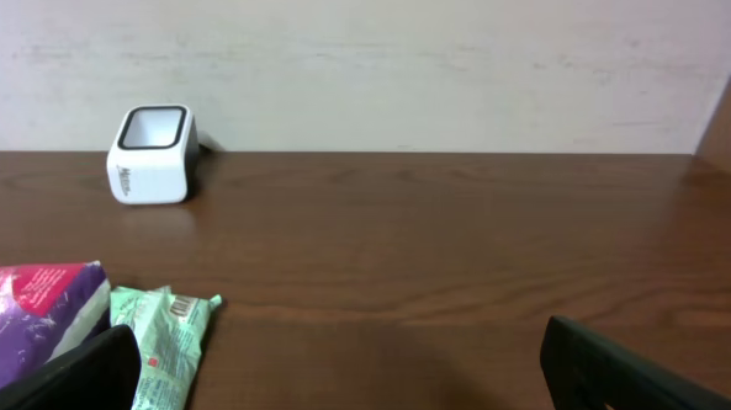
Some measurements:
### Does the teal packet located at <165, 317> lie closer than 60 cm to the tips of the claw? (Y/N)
Y

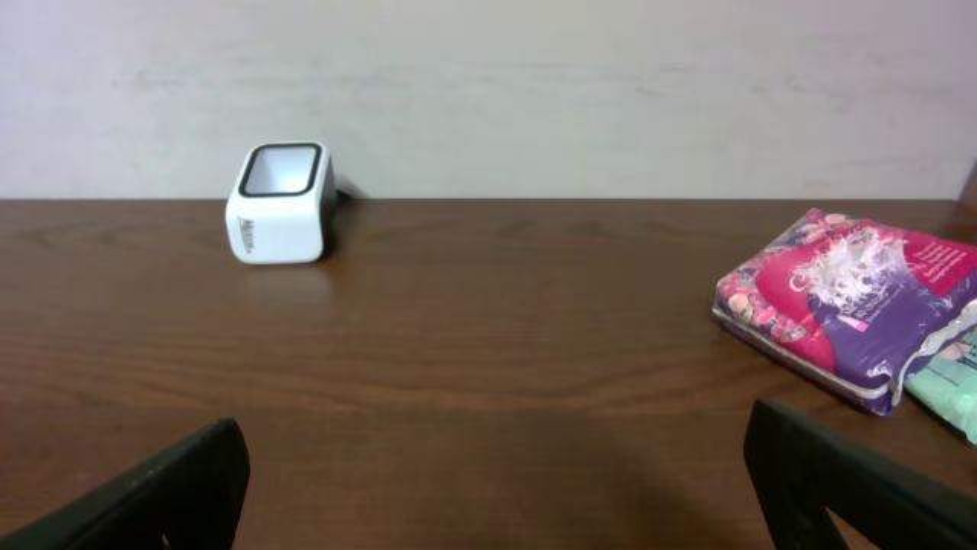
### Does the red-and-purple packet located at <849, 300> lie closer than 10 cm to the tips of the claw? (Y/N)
N

